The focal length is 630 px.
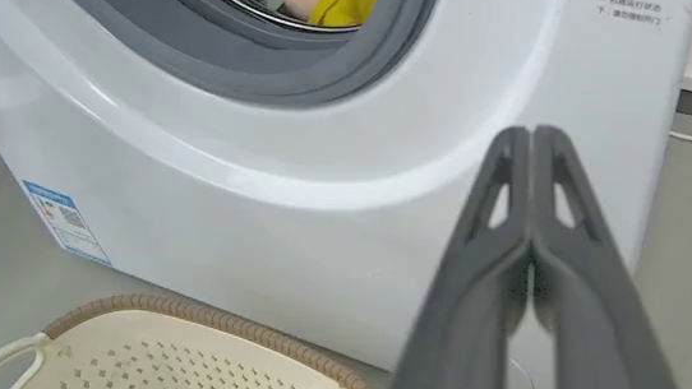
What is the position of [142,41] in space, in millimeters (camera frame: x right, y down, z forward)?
(-146, -114, 499)

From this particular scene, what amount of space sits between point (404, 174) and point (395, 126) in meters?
0.038

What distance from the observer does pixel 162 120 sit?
0.553 meters

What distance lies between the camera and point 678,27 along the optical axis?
24.9cm

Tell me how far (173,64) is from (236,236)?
0.161m

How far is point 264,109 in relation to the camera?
0.480 m

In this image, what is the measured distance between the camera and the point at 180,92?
519 millimetres

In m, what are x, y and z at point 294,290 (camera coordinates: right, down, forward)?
(-0.042, 0.082, 0.599)

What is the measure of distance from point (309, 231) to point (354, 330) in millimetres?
129

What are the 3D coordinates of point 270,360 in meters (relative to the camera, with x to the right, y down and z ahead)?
(-0.055, 0.127, 0.541)

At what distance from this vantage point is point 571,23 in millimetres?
277

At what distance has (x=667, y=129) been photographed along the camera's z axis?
0.951 ft

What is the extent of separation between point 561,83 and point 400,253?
0.212m

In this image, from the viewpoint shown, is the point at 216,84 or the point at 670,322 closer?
the point at 216,84

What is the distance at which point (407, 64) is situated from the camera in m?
0.377

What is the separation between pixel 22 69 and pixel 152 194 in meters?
0.141

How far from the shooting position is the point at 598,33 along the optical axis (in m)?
0.272

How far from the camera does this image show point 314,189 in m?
0.498

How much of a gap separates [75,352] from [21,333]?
0.227m
